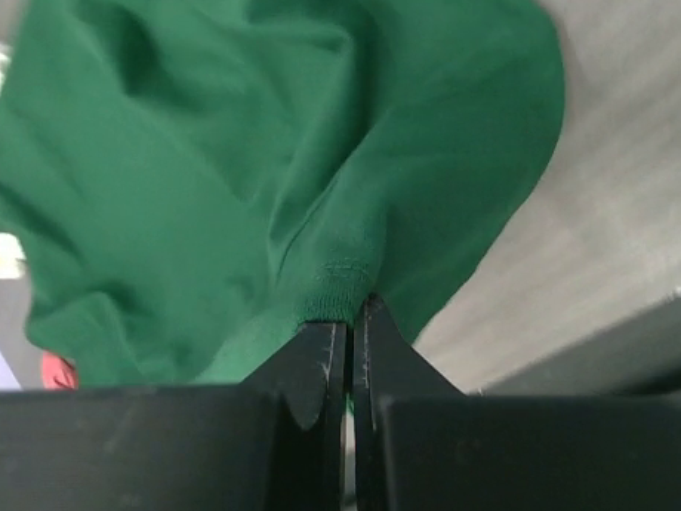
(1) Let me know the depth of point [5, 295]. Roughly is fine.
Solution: 79 cm
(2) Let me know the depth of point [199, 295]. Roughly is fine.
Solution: 48 cm
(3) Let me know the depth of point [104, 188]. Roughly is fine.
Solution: 51 cm
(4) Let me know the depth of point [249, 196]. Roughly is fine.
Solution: 38 cm
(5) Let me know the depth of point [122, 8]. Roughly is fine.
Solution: 37 cm
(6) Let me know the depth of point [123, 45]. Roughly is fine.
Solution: 37 cm
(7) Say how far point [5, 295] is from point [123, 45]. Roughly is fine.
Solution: 55 cm
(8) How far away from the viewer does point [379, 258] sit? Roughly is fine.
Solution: 15 cm
